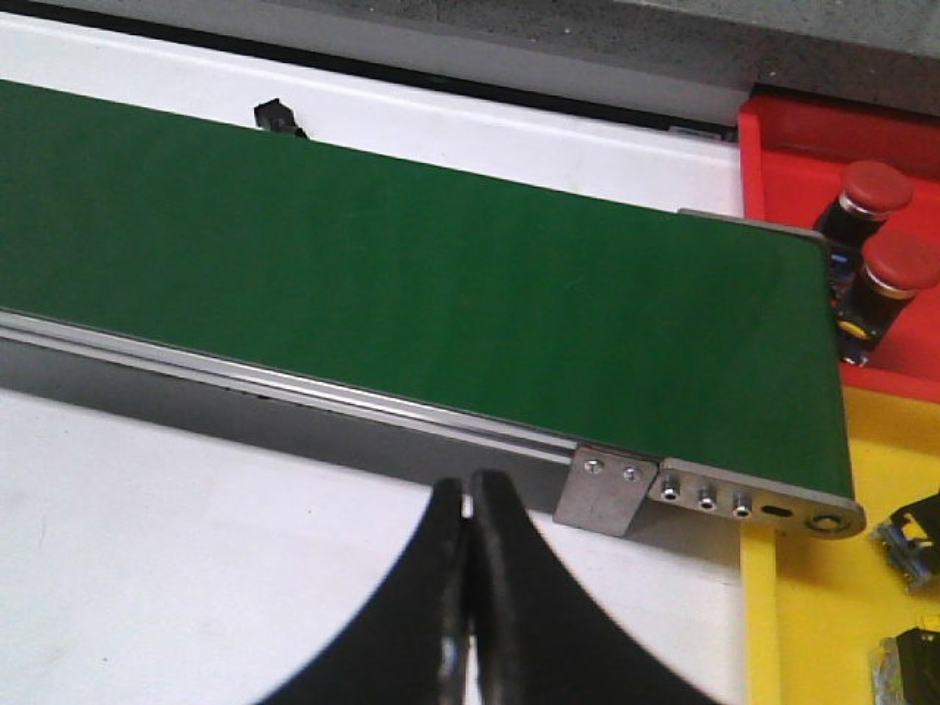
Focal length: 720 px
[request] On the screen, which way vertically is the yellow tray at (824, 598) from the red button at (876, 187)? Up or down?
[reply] down
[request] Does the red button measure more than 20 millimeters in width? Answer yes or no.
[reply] yes
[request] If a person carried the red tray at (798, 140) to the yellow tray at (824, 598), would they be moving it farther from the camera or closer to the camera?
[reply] closer
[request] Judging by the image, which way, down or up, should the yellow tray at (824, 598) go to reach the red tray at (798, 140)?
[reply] up
